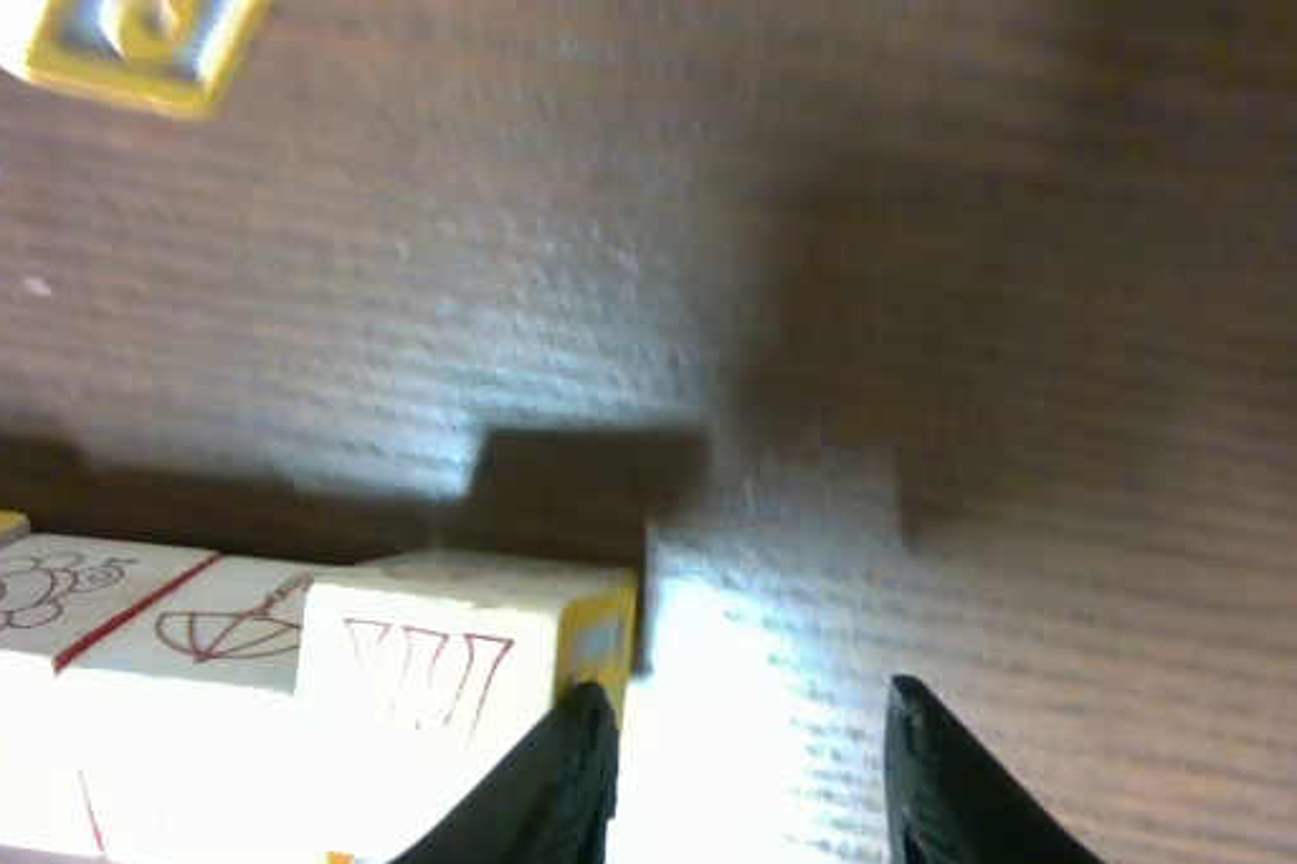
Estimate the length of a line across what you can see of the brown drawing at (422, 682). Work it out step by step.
True size ≈ 1.2 cm
Endpoints: (416, 729), (429, 631)
Apparent size = √((429 - 416)² + (729 - 631)²) = 99 px
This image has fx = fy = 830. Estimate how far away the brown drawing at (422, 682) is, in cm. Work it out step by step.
Depth = focal length · true size / apparent size = 830 · 1.2 / 99 = 10.1 cm
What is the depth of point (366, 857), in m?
0.097
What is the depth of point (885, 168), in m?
0.107
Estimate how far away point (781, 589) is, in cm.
12.1
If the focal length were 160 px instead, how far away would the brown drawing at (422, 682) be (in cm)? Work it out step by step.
Depth = focal length · true size / apparent size = 160 · 1.2 / 99 = 1.9 cm
